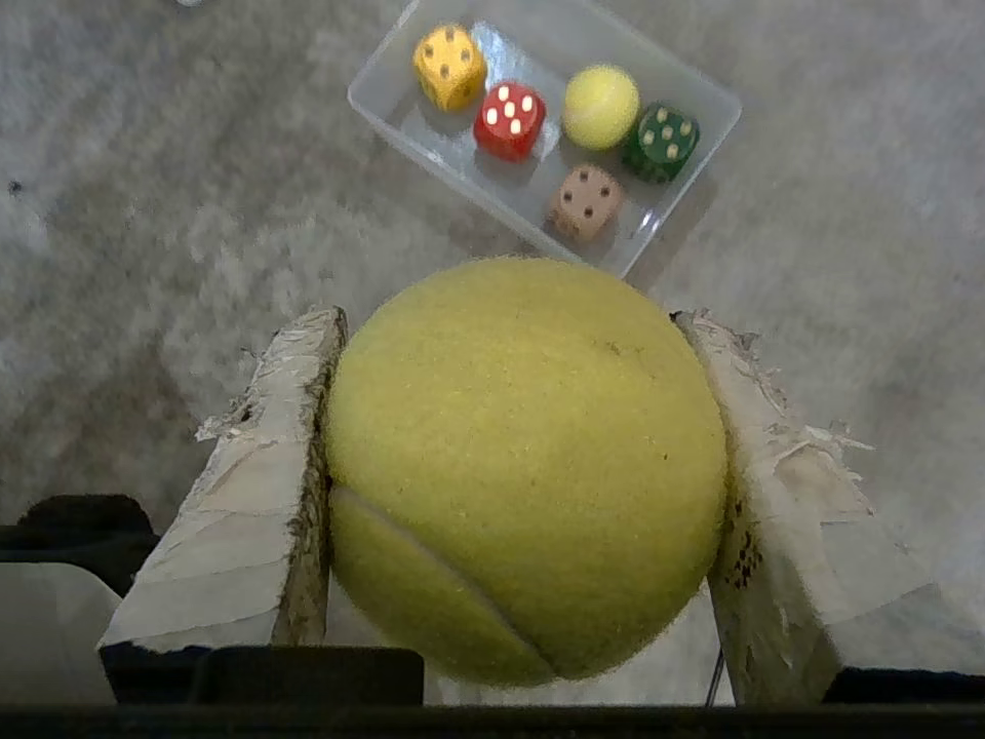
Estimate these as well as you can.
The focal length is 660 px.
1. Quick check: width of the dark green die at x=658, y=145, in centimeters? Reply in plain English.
Measured across, the dark green die at x=658, y=145 comes to 4.9 cm.
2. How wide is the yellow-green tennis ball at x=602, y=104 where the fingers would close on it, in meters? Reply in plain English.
For the yellow-green tennis ball at x=602, y=104, the width is 0.058 m.
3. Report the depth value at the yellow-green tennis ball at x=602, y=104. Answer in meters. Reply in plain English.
The estimated depth of the yellow-green tennis ball at x=602, y=104 from the camera is 0.523 m.
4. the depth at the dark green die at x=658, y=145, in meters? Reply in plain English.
In this image, the depth of the dark green die at x=658, y=145 is roughly 0.527 m.
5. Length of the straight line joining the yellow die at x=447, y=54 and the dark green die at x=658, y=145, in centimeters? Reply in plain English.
Measured point to point, the yellow die at x=447, y=54 and the dark green die at x=658, y=145 are 18.6 cm apart.
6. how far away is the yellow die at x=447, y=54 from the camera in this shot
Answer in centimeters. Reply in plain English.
In camera coordinates, the yellow die at x=447, y=54 has a depth of 53.8 cm.
